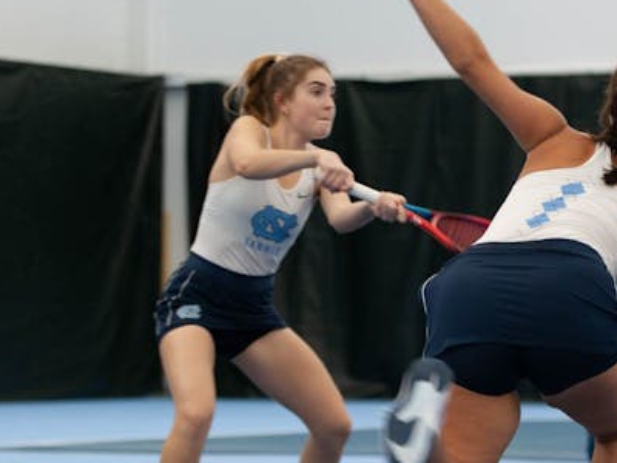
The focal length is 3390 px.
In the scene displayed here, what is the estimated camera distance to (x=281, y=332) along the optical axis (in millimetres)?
10253

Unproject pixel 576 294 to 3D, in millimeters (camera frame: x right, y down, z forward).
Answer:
(554, 129, 7009)

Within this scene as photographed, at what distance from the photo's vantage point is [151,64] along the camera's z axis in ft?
108

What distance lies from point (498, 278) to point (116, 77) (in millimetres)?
24899

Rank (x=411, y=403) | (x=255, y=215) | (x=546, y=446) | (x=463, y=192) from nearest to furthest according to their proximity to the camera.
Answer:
(x=411, y=403)
(x=255, y=215)
(x=546, y=446)
(x=463, y=192)

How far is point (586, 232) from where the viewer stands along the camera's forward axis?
7169 mm

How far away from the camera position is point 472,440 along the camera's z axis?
7141mm

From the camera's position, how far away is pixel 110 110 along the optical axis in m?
31.8

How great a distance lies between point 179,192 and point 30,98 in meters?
3.17

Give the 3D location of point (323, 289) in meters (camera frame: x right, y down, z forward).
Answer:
(0.13, 0.53, 31.20)

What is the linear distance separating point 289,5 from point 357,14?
74 cm

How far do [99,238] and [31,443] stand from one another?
431 inches

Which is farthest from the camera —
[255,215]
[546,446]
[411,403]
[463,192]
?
[463,192]

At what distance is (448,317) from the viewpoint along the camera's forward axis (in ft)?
23.3

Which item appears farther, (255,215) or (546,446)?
(546,446)

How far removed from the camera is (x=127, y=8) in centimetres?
3284

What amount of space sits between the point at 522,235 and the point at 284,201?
295 cm

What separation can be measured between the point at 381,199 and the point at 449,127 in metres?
21.4

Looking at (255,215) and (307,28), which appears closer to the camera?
(255,215)

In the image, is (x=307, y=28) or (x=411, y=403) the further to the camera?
(x=307, y=28)

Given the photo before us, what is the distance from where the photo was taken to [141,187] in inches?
1276

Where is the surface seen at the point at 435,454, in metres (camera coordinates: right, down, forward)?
(0.25, 0.44, 6.65)

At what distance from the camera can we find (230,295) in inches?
395
